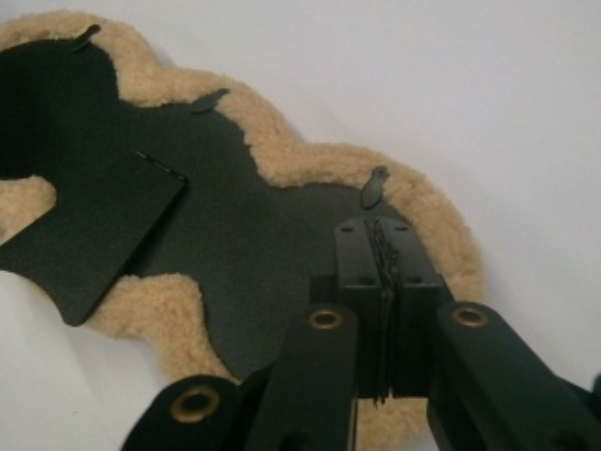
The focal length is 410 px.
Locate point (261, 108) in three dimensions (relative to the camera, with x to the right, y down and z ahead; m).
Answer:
(-0.018, -0.056, 0.197)

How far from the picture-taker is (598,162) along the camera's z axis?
0.199m

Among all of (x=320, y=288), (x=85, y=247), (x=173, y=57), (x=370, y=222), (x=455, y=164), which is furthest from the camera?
(x=173, y=57)

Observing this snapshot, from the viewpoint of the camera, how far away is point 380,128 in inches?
8.69

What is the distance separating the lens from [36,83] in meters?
0.219

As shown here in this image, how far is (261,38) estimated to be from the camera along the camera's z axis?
0.841ft

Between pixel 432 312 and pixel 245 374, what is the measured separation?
86 millimetres

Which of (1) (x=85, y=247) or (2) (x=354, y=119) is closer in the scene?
(1) (x=85, y=247)

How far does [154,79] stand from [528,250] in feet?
0.660

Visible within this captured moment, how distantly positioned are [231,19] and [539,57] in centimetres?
19.2

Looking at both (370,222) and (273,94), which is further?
(273,94)

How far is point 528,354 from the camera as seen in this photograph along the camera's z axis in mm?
59

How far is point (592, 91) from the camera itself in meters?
0.217

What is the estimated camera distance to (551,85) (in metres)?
0.221

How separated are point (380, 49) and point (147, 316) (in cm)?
19.5

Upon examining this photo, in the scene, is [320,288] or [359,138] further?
[359,138]

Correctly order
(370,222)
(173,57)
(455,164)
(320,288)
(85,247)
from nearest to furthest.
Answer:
(320,288) → (370,222) → (85,247) → (455,164) → (173,57)

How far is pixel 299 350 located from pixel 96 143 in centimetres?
17.5

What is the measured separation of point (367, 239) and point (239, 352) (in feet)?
0.246

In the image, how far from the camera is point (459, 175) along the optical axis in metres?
0.204

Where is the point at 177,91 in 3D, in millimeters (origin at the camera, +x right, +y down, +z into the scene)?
(-60, -66, 207)

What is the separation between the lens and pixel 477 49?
23.7 cm

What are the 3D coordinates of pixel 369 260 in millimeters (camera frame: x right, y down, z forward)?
(15, 8, 88)
